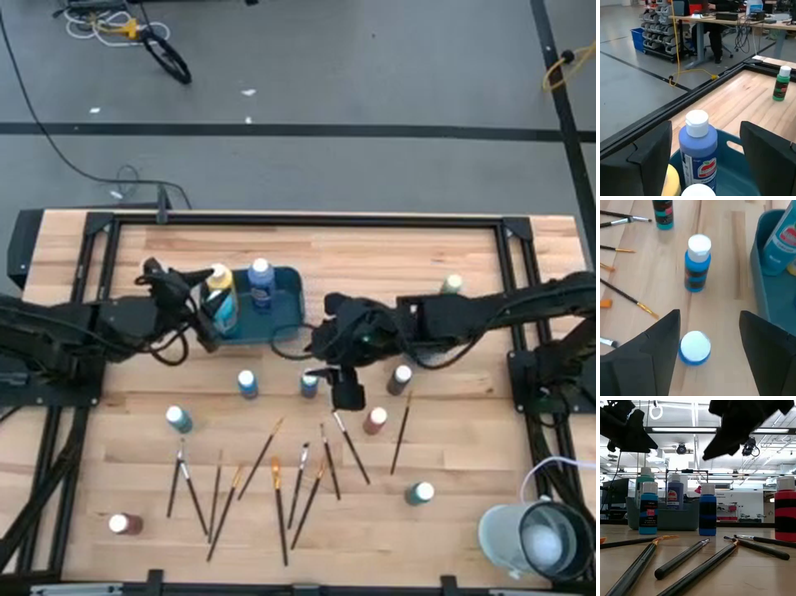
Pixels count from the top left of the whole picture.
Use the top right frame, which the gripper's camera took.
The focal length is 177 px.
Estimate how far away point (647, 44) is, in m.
3.411
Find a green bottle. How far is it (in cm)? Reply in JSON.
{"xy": [782, 84], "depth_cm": 48.6}
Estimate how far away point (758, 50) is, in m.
3.299
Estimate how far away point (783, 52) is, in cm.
311.0
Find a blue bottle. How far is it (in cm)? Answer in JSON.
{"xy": [698, 147], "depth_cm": 20.4}
